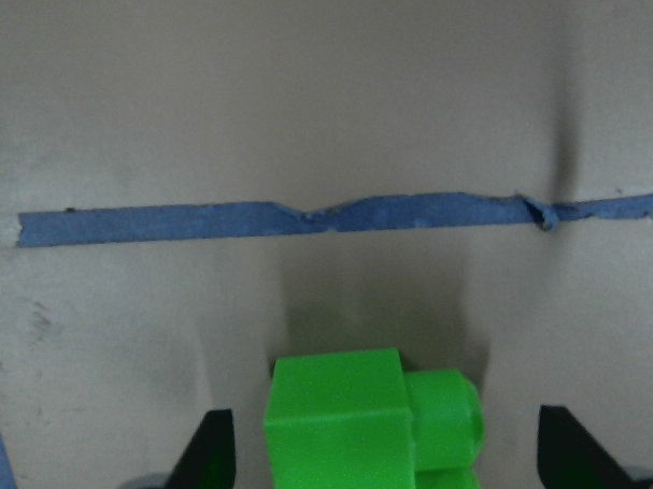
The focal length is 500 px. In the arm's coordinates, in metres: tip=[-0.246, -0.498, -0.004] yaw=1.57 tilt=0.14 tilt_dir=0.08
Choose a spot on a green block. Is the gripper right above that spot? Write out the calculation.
Green block: at (359, 422)
Spot straight below the gripper: (383, 419)
Gap right in the image ≈ -0.008 m
Gap up in the image ≈ 0.020 m
Image right, in the arm's axes = (cos(yaw), sin(yaw)) = (cos(1.57), sin(1.57)) = (0.001, 1.000)
Image up, in the arm's axes = (-sin(yaw), cos(yaw)) = (-1.000, 0.001)
Move = gap right × image right + gap up × image up = -0.008 × (0.001, 1.000) + 0.020 × (-1.000, 0.001) = (-0.020, -0.008) m
Goal = tip + move = (-0.246, -0.498) + (-0.020, -0.008) = (-0.266, -0.506) m
Distance to move = √((-0.020)² + (-0.008)²) = 0.022 m
Lined up (within 0.02 m)? 0.022 ≥ 0.02, so no
